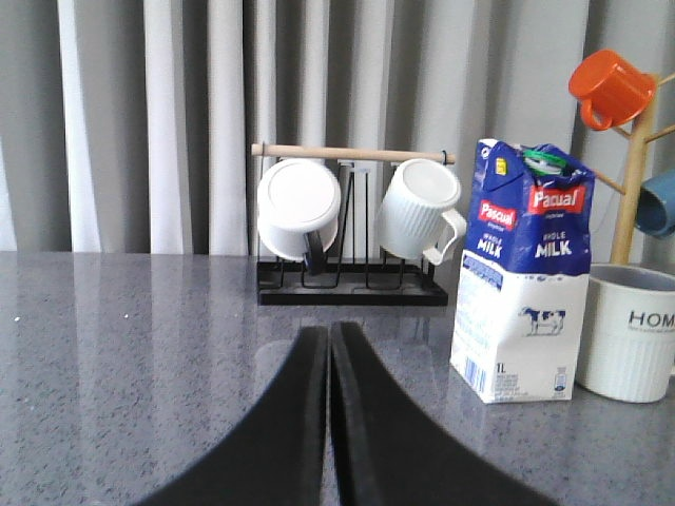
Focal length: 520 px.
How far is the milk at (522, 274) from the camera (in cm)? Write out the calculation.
True size ≈ 9.8 cm
Edges: (460, 267), (587, 282)
Size in pixels = √((587 - 460)² + (282 - 267)²) = 128 px
Depth = focal length × true size / size in pixels = 520 × 9.8 / 128 = 39.8 cm
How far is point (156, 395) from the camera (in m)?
0.397
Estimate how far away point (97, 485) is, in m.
0.302
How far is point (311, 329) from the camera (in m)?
0.112
